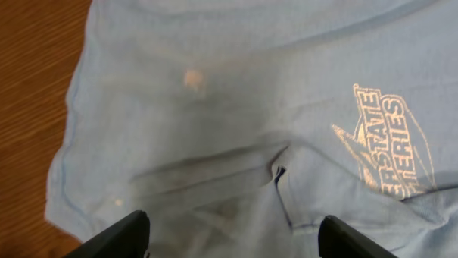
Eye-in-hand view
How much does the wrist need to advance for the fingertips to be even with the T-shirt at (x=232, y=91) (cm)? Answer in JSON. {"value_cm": 11.2}
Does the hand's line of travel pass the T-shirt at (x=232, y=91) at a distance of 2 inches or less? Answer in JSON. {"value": true}
